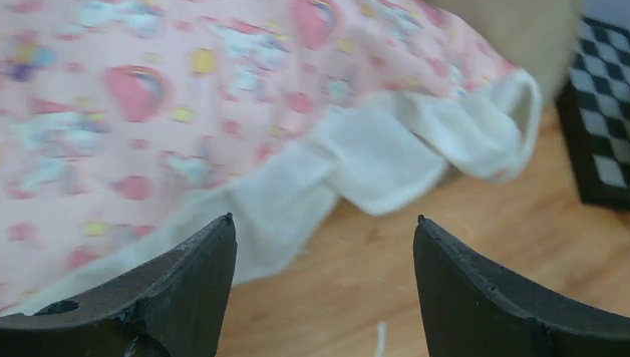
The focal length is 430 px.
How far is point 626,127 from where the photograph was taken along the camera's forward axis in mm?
564

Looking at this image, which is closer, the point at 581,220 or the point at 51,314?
the point at 51,314

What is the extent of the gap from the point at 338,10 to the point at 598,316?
24.3 centimetres

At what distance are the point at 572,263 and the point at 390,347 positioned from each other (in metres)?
0.256

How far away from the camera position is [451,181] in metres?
0.490

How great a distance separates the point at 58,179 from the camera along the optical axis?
0.706 ft

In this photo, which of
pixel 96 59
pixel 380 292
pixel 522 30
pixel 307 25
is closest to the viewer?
pixel 96 59

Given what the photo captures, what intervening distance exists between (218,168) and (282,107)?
0.180 ft

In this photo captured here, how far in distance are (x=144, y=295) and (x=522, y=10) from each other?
36.2cm

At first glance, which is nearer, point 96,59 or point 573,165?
point 96,59

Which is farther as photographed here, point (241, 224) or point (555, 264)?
point (555, 264)

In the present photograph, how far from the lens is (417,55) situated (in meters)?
0.307

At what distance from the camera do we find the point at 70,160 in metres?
0.219

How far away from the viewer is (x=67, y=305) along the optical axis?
0.078m

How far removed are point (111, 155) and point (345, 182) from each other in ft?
0.456

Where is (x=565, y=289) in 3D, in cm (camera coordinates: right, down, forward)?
(28.0, 12.4, 47.3)

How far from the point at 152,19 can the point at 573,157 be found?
0.535m

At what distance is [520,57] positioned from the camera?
1.150 ft

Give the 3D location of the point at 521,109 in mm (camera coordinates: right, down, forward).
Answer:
(170, -57, 350)

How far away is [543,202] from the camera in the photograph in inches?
20.40

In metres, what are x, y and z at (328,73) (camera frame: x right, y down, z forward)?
(0.009, -0.069, 0.287)

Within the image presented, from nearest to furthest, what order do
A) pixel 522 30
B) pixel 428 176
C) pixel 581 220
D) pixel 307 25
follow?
1. pixel 307 25
2. pixel 428 176
3. pixel 522 30
4. pixel 581 220

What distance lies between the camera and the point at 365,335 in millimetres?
391
